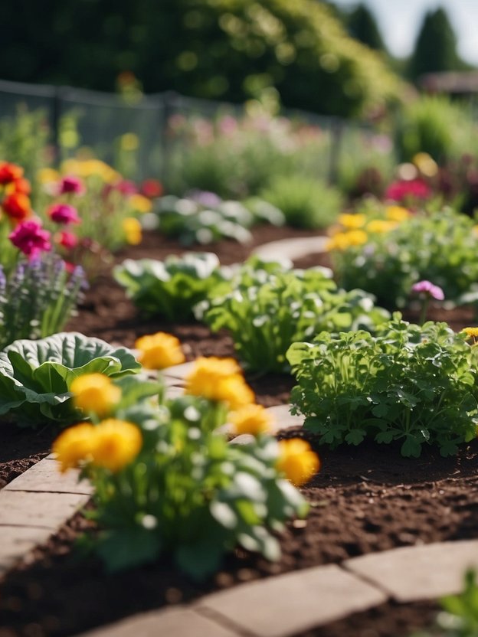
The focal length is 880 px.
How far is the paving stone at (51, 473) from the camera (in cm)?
321.1
